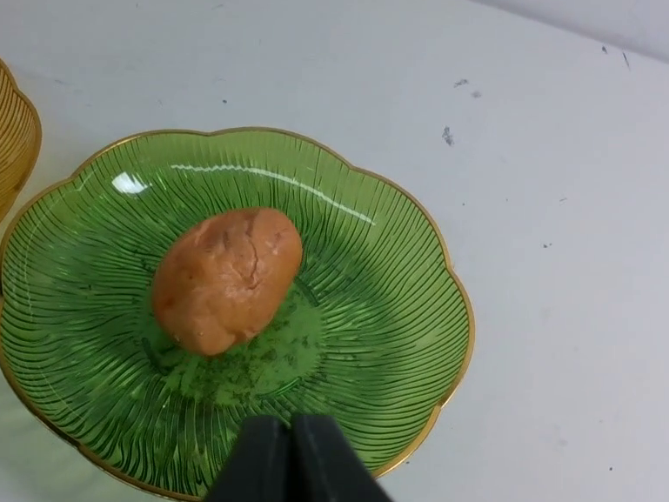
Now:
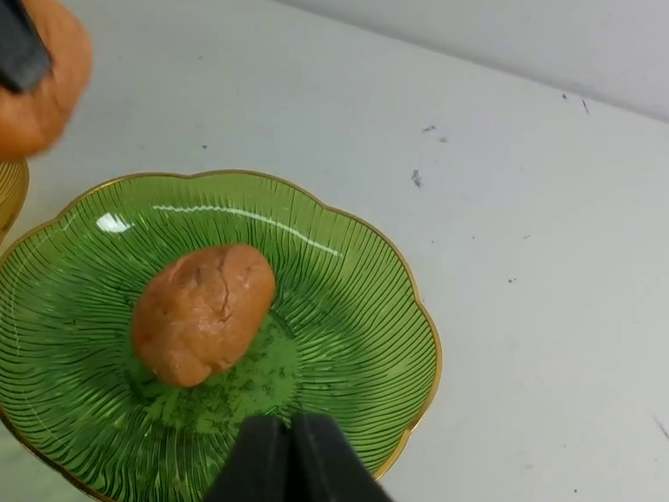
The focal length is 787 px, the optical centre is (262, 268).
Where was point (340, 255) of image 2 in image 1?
[367, 219]
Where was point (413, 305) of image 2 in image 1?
[444, 273]
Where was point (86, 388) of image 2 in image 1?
[102, 356]
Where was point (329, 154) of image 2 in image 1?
[355, 110]
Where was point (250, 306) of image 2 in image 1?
[279, 273]
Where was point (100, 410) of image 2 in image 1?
[117, 379]
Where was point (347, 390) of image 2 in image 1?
[373, 361]
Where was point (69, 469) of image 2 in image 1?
[84, 442]
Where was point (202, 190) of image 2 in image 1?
[222, 149]
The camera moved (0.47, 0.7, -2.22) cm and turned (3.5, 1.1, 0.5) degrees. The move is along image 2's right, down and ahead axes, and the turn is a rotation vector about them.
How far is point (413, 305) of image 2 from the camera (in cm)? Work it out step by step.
Same point in image 1: (444, 273)
Lens distortion: small
Corrected for the turn = (444, 273) rotated by (-3.5, -1.1, -0.5) degrees = (429, 320)
Shift in x = 429 - 413 = 16 px
Pixels from centre = 429 - 262 = 167 px
Depth = (focal length * move right - pixels from centre * move ahead) / shift = (787 * 0.47 - 167 * (-2.22)) / 16 = (369.89 - (-370.74)) / 16 = 740.63 / 16 = 46.3 cm
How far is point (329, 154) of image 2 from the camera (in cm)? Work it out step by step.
Same point in image 1: (355, 110)
Lens distortion: small
Corrected for the turn = (355, 110) rotated by (-3.5, -1.1, -0.5) degrees = (338, 159)
Shift in x = 338 - 329 = 9 px, too small to triangulate
Estimated depth ~ 62.4 cm
